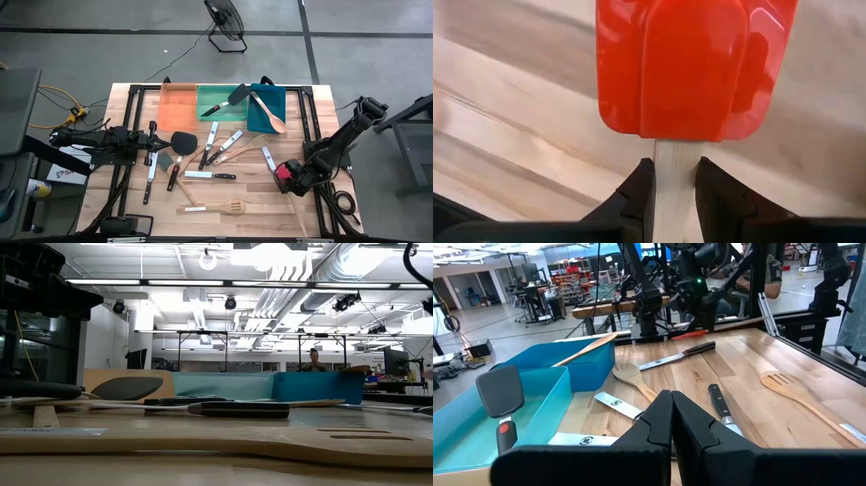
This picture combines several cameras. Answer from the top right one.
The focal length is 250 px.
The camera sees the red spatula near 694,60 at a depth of 8cm.
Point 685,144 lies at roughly 10cm from the camera.
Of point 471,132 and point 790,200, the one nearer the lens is point 790,200.
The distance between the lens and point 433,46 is 19cm.
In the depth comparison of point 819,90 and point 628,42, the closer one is point 628,42.
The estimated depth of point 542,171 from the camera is 22cm.
